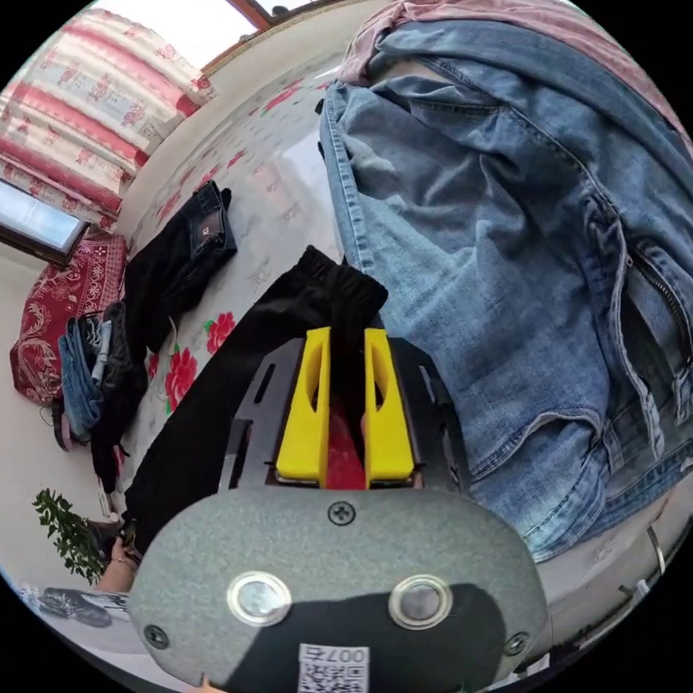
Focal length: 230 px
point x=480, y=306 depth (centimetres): 16.0
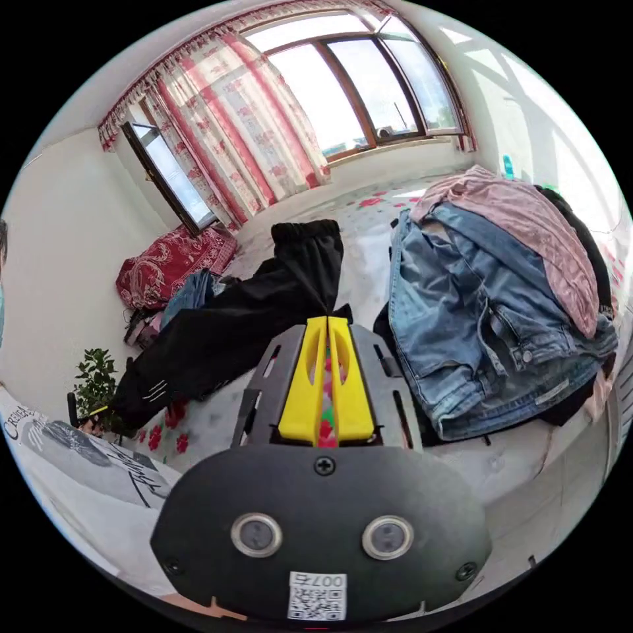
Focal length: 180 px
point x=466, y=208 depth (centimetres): 34.3
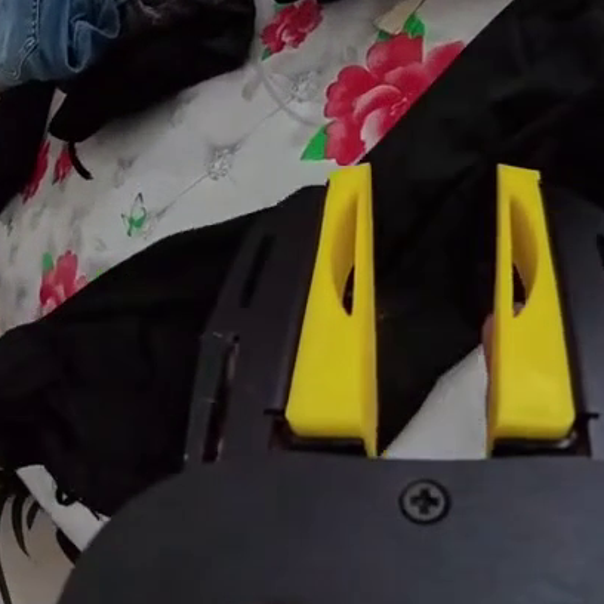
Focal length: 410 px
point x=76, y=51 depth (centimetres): 39.2
